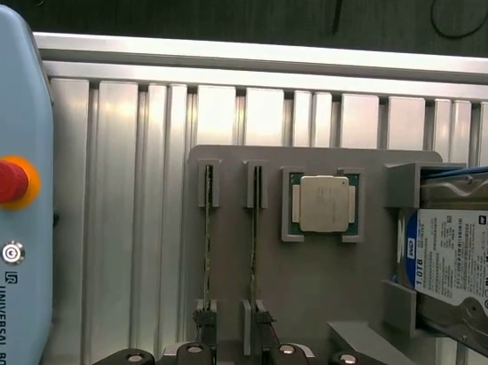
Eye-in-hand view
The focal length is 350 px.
width (the square silver processor at <323, 206>) (cm)	3.9
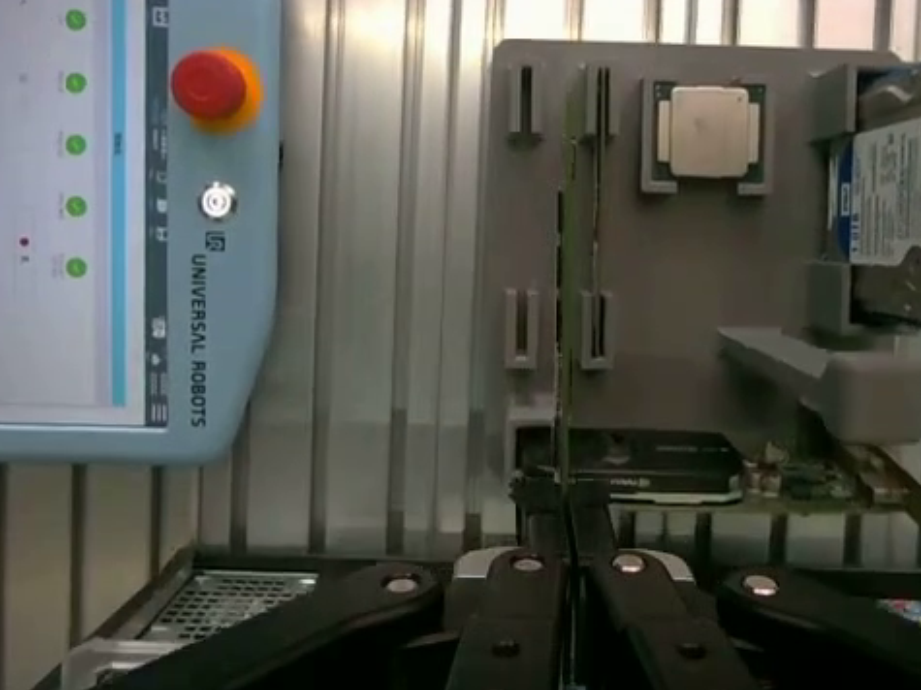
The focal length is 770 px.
width (the red button at <206, 82>) (cm)	3.0
